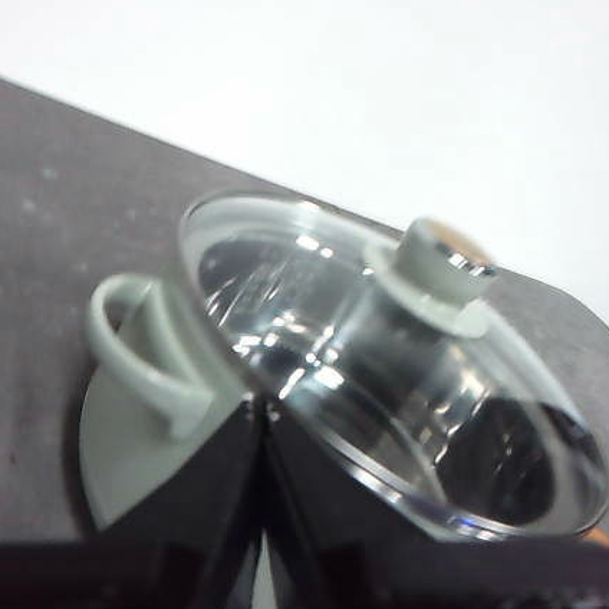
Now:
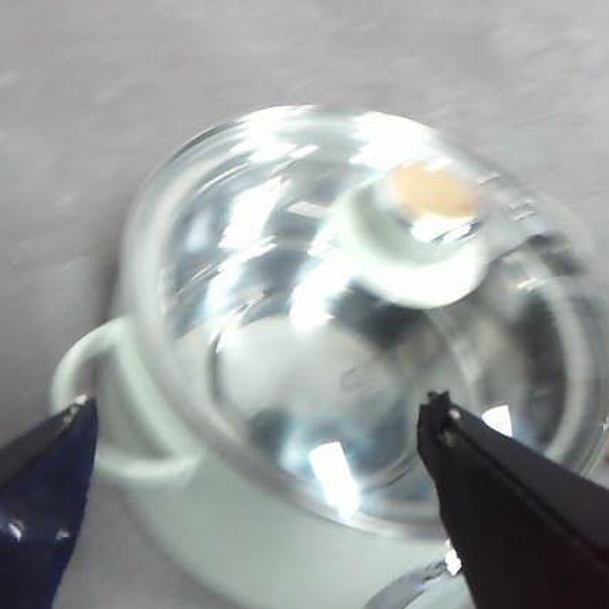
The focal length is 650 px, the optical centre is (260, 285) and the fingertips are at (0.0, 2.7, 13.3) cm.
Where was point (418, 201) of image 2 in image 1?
[450, 242]
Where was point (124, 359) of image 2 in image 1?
[157, 305]
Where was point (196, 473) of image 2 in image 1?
[206, 410]
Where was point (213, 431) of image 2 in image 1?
[242, 363]
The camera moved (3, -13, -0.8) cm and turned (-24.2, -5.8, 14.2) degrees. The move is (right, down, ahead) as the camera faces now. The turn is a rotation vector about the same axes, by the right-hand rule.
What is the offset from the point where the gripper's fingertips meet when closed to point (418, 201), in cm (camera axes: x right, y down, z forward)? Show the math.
Match in image 1: (450, 242)
Lens distortion: small
With the camera's turn undone = (450, 242) rotated by (24.2, 5.8, -14.2) degrees = (501, -133)
Shift in y = -133 − 201 = -334 px
Pixels from centre = -133 − 285 = -418 px
Depth = (focal length × move down − pixels from centre × move ahead) / shift = (650 × (-13) − (-418) × (-0.8)) / (-334) = (-8450 − 334.4) / (-334) = -8784.4 / (-334) = 26.3 cm
Right of the camera = (x − centre x) × depth / focal length = (418 − 260) × 26.3 / 650 = 6.4 cm
Down from the camera = (y − centre y) × depth / focal length = (201 − 285) × 26.3 / 650 = -3.4 cm
Offset = (right, down, depth) − fingertips = (6.4, -3.4, 26.3) − (0.0, 2.7, 13.3) = (6.4, -6.1, 13.0) cm
Would closing now pinch that exact spot? no
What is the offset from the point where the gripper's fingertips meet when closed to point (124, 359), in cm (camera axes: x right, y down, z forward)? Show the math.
Match in image 1: (157, 305)
Lens distortion: small
With the camera's turn undone = (157, 305) rotated by (24.2, 5.8, -14.2) degrees = (192, 40)
Shift in y = 40 − 359 = -319 px
Pixels from centre = 40 − 285 = -245 px
Depth = (focal length × move down − pixels from centre × move ahead) / shift = (650 × (-13) − (-245) × (-0.8)) / (-319) = (-8450 − 196) / (-319) = -8646 / (-319) = 27.1 cm
Right of the camera = (x − centre x) × depth / focal length = (124 − 260) × 27.1 / 650 = -5.7 cm
Down from the camera = (y − centre y) × depth / focal length = (359 − 285) × 27.1 / 650 = 3.1 cm
Offset = (right, down, depth) − fingertips = (-5.7, 3.1, 27.1) − (0.0, 2.7, 13.3) = (-5.7, 0.4, 13.8) cm
Would closing now pinch that exact spot? no
